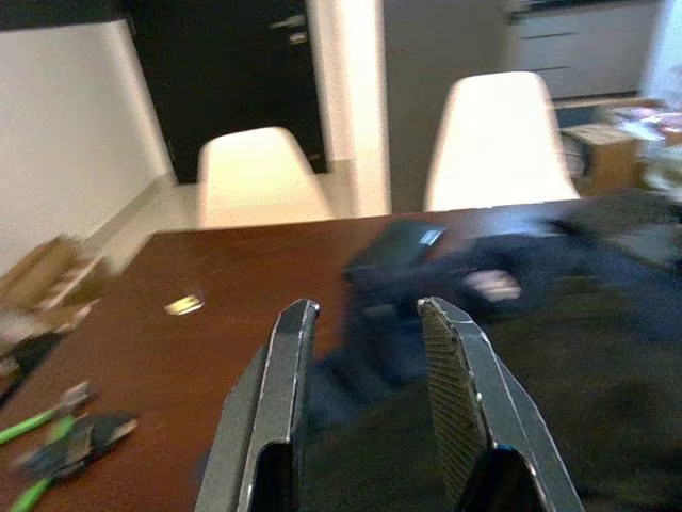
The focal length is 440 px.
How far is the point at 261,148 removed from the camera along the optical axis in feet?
2.956

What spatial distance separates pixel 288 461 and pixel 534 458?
38mm

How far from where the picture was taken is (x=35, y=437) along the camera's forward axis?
1.454 feet

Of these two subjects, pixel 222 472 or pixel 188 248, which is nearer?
pixel 222 472

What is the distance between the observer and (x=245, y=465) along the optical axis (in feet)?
0.215

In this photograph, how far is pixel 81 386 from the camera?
511mm

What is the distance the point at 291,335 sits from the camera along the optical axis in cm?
9.0

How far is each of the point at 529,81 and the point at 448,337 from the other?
3.766ft

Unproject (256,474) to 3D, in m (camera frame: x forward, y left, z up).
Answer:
(0.064, 0.013, -0.032)

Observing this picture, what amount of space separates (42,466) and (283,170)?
2.131 feet

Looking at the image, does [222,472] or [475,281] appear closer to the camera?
[222,472]

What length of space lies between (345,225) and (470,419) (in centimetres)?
79.5

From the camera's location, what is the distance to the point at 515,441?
0.068m

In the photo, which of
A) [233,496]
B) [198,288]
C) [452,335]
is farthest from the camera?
[198,288]

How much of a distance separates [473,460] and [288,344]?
0.129ft

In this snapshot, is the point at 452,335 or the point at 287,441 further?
the point at 452,335

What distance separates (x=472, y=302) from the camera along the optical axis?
0.471m

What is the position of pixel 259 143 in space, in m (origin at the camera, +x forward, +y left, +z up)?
(0.900, 0.175, 0.229)

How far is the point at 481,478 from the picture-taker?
0.232 ft

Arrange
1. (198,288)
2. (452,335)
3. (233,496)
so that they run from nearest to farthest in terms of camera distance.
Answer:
1. (233,496)
2. (452,335)
3. (198,288)

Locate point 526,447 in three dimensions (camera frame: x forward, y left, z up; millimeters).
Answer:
(67, -28, -30)

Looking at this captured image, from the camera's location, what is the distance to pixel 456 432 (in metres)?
0.080

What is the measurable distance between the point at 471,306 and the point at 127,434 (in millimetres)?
378
